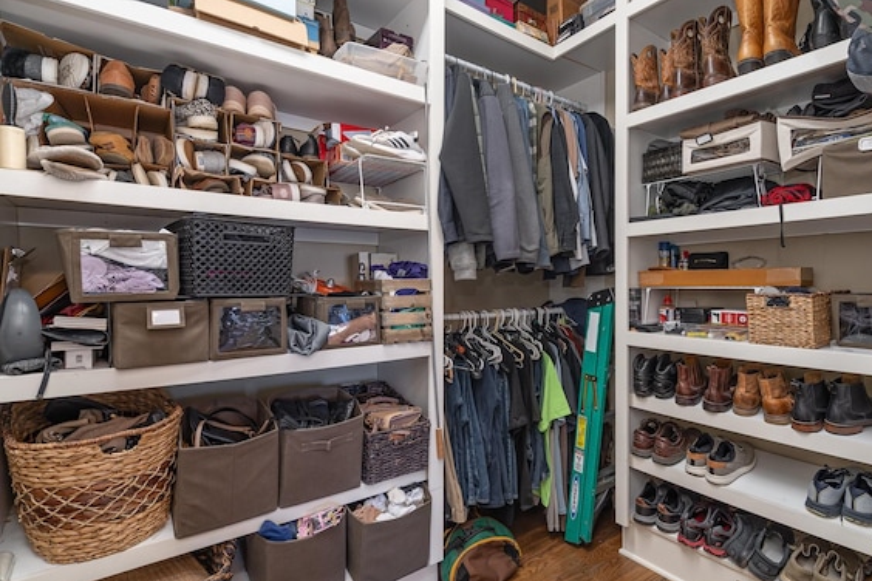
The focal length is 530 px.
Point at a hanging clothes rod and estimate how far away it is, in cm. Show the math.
Location: (517, 84)
Endpoints: (444, 54), (586, 110)
Size in pixels = sqrt((586 - 444)^2 + (110 - 54)^2) = 153 px
Actual size ≈ 64.6 cm
Depth = focal length * actual size / size in pixels = 530 * 64.6 / 153 = 223.8 cm
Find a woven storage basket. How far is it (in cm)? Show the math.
Location: (390, 442)
Endpoints: (368, 382), (402, 473)
Size in pixels = sqrt((402 - 368)^2 + (473 - 382)^2) = 97 px
Actual size ≈ 31.5 cm
Depth = focal length * actual size / size in pixels = 530 * 31.5 / 97 = 172.1 cm
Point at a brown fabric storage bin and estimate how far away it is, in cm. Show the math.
Location: (224, 473)
Endpoints: (192, 535), (260, 402)
Size in pixels = sqrt((260 - 192)^2 + (535 - 402)^2) = 149 px
Actual size ≈ 39.6 cm
Depth = focal length * actual size / size in pixels = 530 * 39.6 / 149 = 140.9 cm
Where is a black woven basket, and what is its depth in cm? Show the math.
Location: (234, 257)
Endpoints: (180, 251), (291, 265)
Size in pixels = sqrt((291 - 180)^2 + (265 - 251)^2) = 112 px
Actual size ≈ 30.6 cm
Depth = focal length * actual size / size in pixels = 530 * 30.6 / 112 = 144.8 cm
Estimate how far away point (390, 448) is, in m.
1.712
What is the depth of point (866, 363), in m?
1.474
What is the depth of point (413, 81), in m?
1.841
